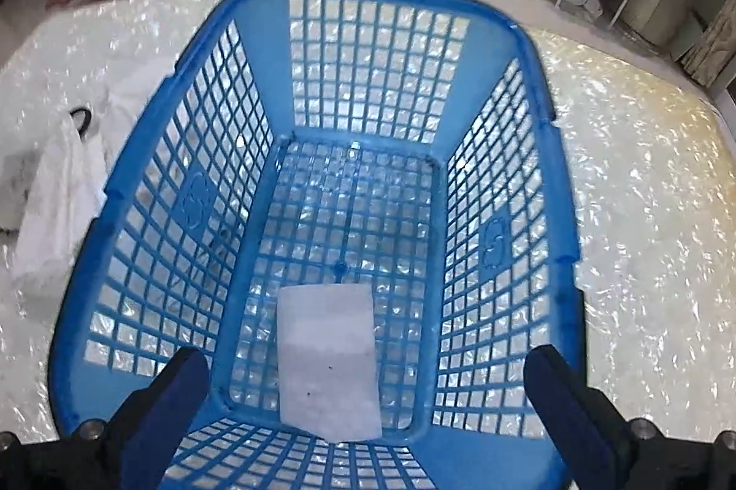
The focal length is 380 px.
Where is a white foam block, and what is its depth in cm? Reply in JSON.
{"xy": [329, 362], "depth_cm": 23.7}
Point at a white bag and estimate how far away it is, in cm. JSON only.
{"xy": [59, 215], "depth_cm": 25.1}
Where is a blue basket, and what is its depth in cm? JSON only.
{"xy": [543, 142], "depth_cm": 16.3}
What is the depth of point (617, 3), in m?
1.202
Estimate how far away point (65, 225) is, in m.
0.249
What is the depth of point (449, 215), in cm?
27.6
